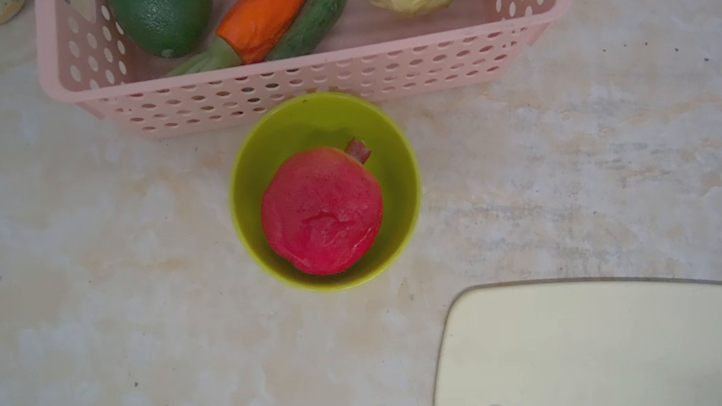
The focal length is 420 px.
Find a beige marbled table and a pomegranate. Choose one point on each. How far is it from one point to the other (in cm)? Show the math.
Beige marbled table: at (3, 320), depth ≈ 27.0 cm
Pomegranate: at (321, 211), depth ≈ 21.5 cm
Difference across the image ≈ 22.2 cm
Depth difference = 27.0 - 21.5 = 5.5 cm
Total distance = √(difference across the image² + depth difference²) = √(22.2² + 5.5²) = 22.9 cm
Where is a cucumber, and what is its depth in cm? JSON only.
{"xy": [319, 9], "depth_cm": 29.0}
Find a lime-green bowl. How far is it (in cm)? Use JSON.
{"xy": [253, 177], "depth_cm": 25.1}
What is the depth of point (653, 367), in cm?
26.5
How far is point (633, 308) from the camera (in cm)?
27.2
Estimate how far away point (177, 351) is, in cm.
26.7
